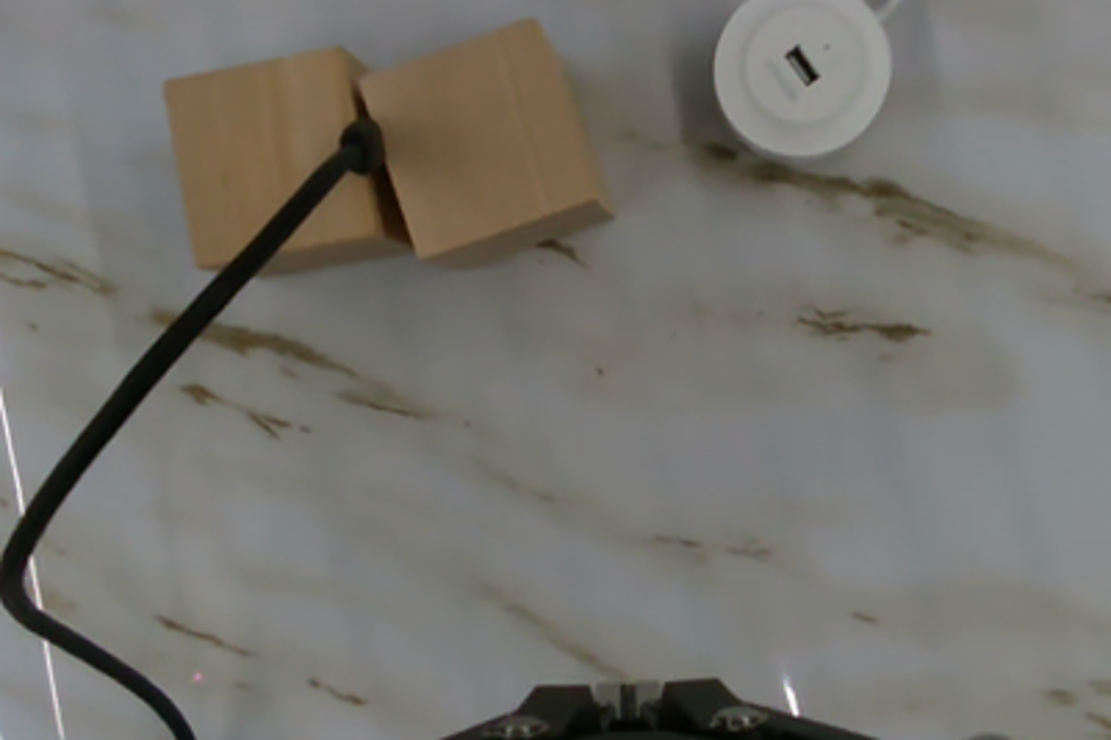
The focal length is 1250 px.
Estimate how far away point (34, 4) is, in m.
0.462
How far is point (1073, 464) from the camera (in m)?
0.436
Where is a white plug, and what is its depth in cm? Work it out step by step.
Position in the image: (802, 67)
Edge pixels: (723, 109), (881, 30)
Size in the image = sqrt((881 - 723)^2 + (109 - 30)^2) = 177 px
True size: about 5.9 cm
Depth = focal length * true size / size in the image = 1250 * 5.9 / 177 = 41.7 cm
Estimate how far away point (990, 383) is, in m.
0.438
